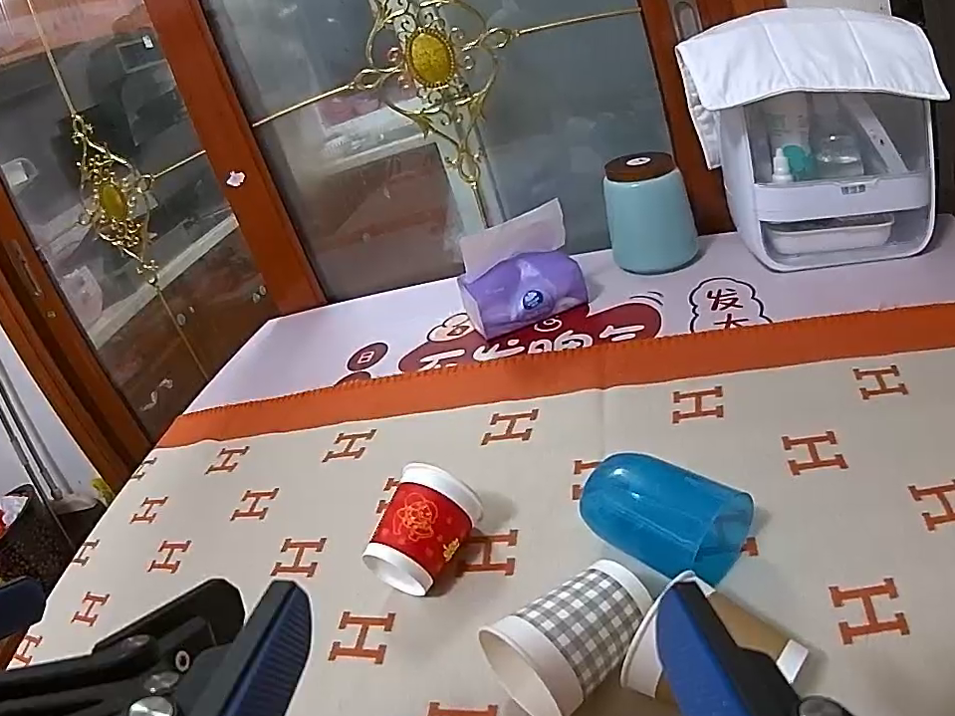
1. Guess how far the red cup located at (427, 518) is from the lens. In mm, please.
418 mm
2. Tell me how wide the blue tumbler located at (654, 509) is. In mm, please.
64 mm
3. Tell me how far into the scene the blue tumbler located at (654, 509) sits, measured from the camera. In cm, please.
36.4 cm
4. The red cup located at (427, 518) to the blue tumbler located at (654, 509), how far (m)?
0.154 m
